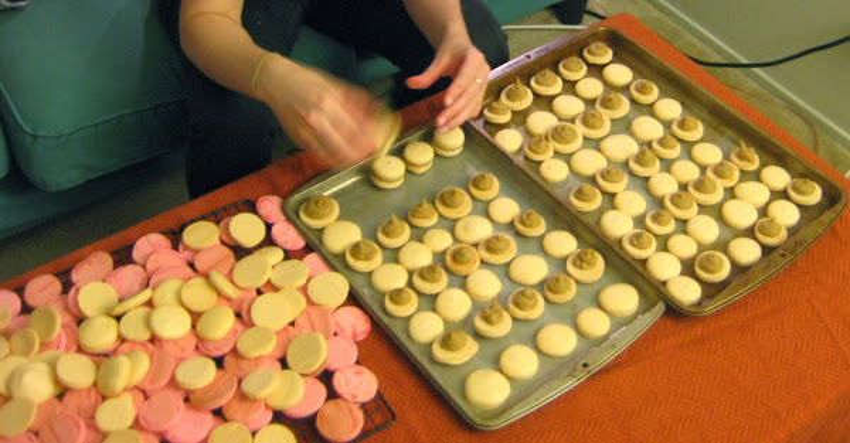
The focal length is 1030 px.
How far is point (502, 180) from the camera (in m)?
1.05
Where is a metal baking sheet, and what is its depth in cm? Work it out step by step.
Pixel: (523, 331)
Edges: (322, 176), (608, 360)
Size in pixels = sqrt((608 - 322)**2 + (360 - 176)**2) = 340 px
Real size ~ 32.0 cm
Depth = focal length * real size / size in pixels = 1030 * 32.0 / 340 = 96.9 cm
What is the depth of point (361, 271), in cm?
95.9
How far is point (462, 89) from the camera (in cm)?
97.8
